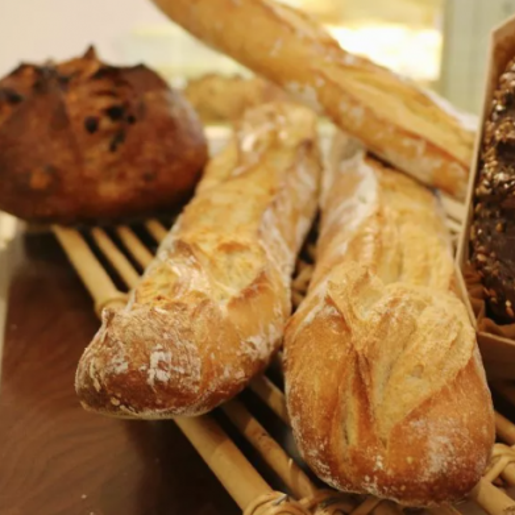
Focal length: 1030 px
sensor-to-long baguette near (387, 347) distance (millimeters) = 471
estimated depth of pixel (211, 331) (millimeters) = 505
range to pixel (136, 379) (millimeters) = 467
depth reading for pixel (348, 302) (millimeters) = 492
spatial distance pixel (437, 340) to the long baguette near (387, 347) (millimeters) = 24
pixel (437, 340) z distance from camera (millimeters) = 476
